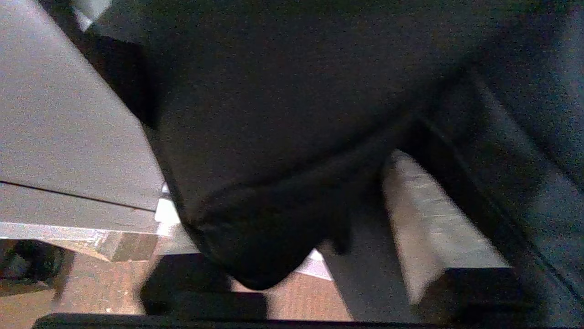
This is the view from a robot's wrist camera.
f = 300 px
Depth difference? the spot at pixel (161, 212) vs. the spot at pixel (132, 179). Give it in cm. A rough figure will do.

Around 3 cm.

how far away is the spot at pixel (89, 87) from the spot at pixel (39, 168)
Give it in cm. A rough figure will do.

Around 5 cm.

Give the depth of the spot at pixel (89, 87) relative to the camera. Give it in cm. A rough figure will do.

Around 17 cm.

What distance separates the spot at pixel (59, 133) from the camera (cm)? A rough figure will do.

Around 16 cm.

